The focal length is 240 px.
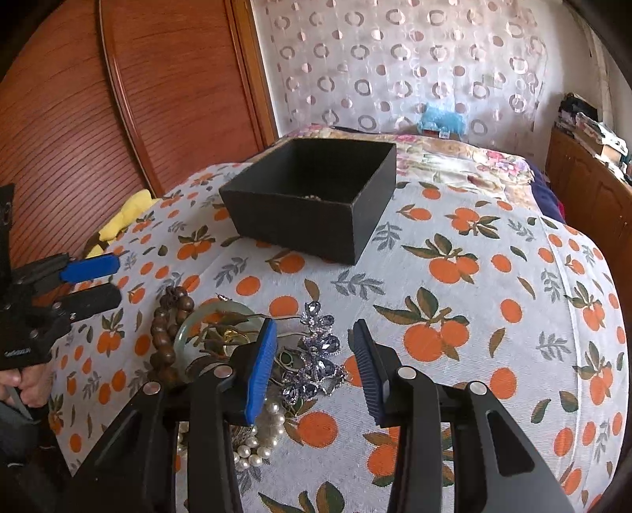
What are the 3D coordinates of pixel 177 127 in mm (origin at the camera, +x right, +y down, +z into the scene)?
(-567, -572, 767)

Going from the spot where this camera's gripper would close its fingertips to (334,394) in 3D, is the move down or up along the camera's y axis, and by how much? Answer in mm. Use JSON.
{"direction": "down", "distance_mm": 36}

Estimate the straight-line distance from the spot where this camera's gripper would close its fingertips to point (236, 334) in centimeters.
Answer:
6.4

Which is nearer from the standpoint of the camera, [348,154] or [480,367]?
[480,367]

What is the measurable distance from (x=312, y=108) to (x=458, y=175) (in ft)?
5.19

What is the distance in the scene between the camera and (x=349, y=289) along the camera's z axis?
0.17 metres

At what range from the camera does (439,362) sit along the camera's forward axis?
12.4 cm

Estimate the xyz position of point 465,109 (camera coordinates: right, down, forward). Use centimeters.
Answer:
(115.4, -120.0, 131.2)

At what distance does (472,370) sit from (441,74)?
6.688 feet

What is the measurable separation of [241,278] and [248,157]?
1.17m

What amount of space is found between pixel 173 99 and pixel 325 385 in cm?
110.1

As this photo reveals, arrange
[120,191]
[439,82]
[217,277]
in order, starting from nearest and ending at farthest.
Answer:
1. [217,277]
2. [120,191]
3. [439,82]

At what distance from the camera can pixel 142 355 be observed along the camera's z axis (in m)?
0.15

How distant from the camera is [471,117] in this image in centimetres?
131.7

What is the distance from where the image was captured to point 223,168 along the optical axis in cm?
39.7

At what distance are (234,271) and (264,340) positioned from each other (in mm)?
121

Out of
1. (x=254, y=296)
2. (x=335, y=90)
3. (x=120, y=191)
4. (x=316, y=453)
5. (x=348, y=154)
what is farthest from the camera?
(x=335, y=90)

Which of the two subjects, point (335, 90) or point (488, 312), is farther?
point (335, 90)

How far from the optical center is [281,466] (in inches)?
3.82

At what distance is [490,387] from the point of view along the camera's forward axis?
0.10 meters

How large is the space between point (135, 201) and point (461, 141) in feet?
6.41

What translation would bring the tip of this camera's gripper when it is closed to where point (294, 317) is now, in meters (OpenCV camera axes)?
(-0.015, -0.001, 0.035)

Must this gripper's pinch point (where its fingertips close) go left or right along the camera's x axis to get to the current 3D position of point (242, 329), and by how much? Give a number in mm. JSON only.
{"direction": "left", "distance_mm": 52}

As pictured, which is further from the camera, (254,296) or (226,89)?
(226,89)

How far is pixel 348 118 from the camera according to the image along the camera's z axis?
1.80m

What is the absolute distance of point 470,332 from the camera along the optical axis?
0.13m

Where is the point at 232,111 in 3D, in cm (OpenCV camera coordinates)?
(-41.7, -78.3, 100.4)
